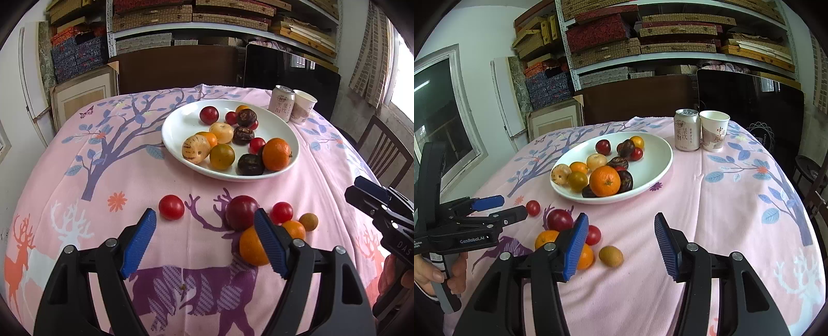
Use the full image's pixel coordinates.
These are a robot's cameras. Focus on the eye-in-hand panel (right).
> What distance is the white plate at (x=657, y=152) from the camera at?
~33.4 centimetres
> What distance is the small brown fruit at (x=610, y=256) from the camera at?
~16.4 centimetres
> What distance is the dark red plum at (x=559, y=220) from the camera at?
~20.7 centimetres
